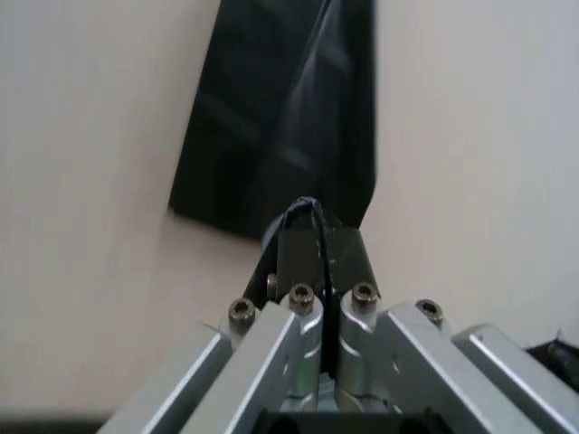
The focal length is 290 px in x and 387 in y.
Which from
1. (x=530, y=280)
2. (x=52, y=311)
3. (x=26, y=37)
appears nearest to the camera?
(x=26, y=37)

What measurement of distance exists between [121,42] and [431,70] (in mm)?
478

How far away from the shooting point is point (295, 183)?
1.461 feet

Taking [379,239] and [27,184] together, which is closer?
[27,184]

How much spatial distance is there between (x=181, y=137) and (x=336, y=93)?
0.743 feet

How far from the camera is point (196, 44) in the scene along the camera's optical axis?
14.89 inches

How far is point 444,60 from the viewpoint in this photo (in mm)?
512

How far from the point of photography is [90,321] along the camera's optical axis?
47.4 cm

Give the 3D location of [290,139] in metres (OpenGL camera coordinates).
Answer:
(0.004, 0.085, -0.417)

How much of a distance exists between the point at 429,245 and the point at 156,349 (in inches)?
23.73

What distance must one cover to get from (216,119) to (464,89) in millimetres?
467

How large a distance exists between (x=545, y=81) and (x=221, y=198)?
69.0cm

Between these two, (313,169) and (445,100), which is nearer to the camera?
(313,169)

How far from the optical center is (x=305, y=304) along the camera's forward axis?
9.2 cm

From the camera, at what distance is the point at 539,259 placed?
0.879 m

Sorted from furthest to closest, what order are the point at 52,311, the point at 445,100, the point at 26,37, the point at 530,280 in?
the point at 530,280, the point at 445,100, the point at 52,311, the point at 26,37

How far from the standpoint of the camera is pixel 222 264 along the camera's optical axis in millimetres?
516

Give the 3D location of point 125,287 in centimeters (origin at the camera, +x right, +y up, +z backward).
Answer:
(-26.3, -8.3, -47.3)

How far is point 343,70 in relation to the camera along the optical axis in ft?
1.348

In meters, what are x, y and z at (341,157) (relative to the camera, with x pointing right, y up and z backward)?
(0.084, 0.072, -0.461)

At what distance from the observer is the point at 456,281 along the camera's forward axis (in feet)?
2.548

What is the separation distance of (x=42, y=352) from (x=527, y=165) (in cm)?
102.5

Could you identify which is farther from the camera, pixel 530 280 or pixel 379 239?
pixel 530 280
